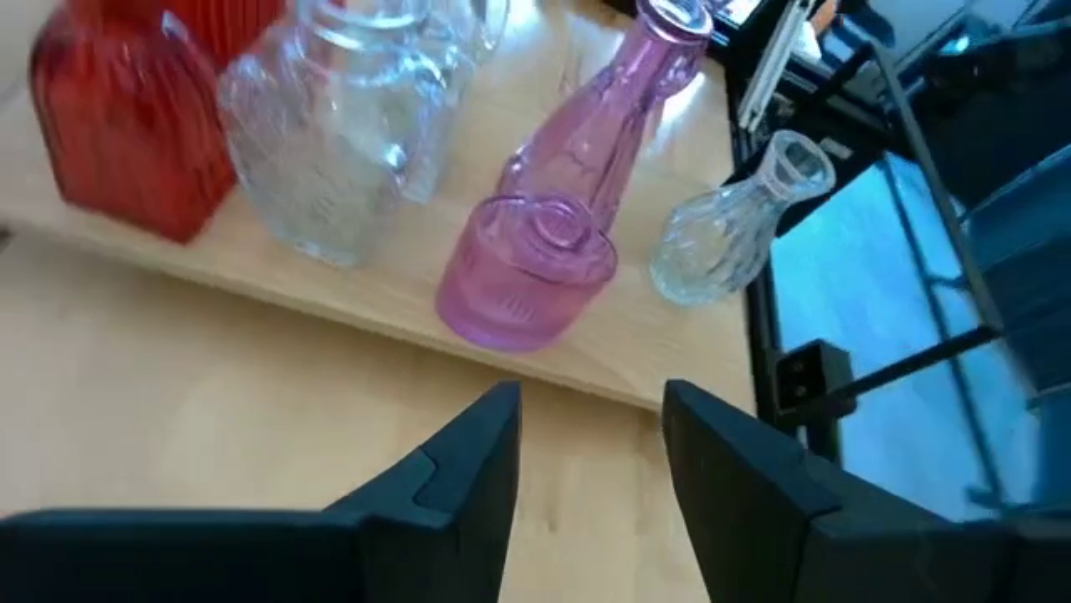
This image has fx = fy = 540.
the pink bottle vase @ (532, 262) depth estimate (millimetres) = 221
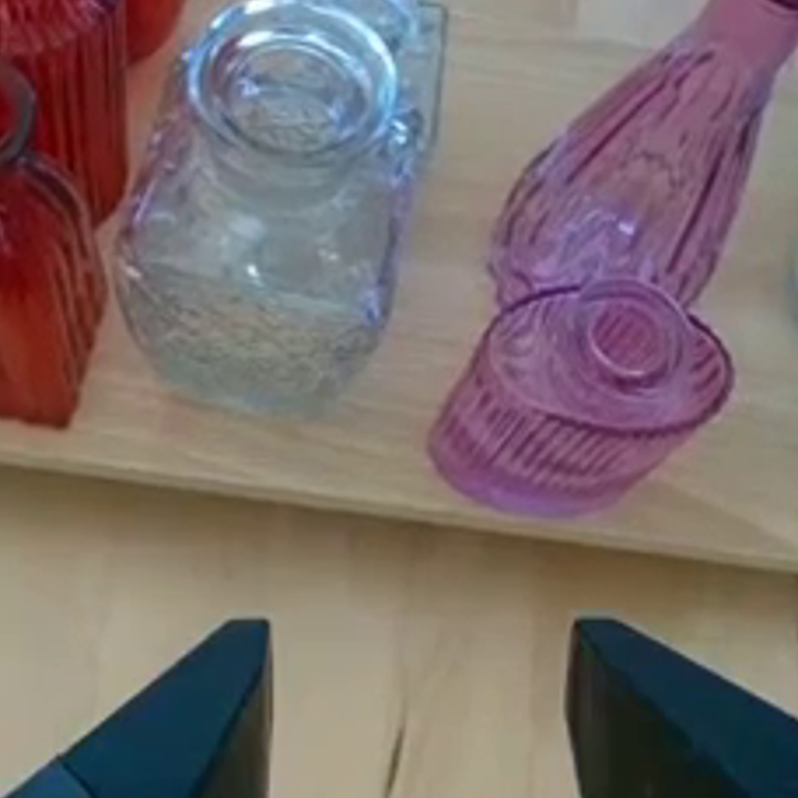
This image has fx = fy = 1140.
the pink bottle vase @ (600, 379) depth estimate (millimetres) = 290
